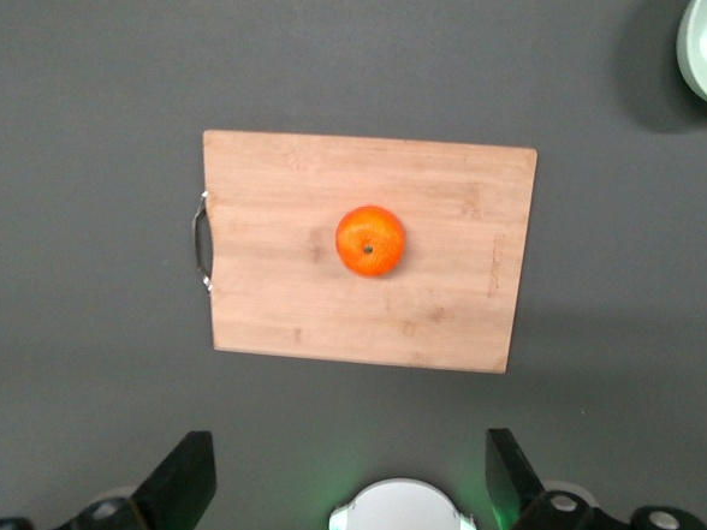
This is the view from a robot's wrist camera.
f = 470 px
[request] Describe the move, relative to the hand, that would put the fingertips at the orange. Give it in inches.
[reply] 0.0 inches right, 3.3 inches up, 10.7 inches forward
